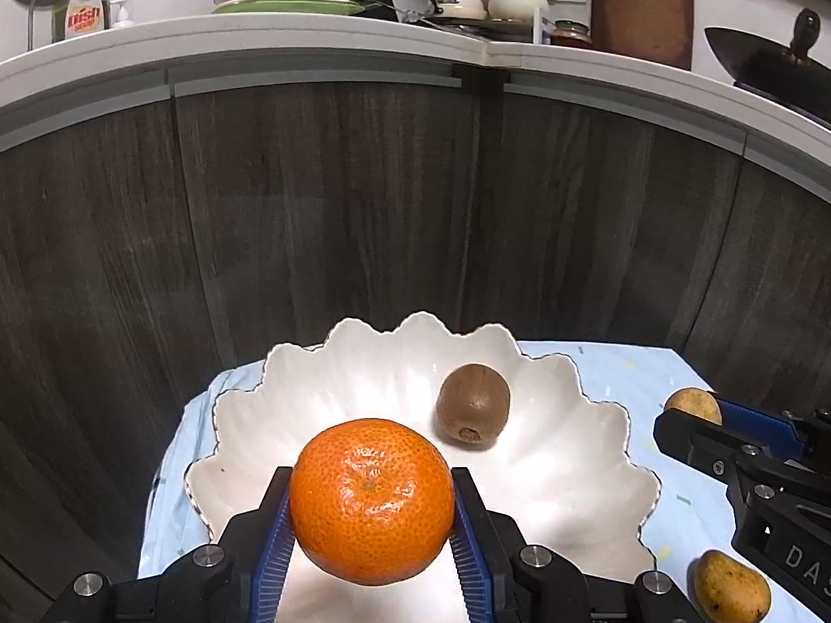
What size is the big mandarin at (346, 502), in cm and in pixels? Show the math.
Physical size ≈ 4.0 cm
Endpoints: (289, 502), (453, 502)
Size in the image = 453 - 289 = 164 px
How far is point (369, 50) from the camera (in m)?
0.360
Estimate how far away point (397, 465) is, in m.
0.097
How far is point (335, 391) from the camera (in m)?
0.324
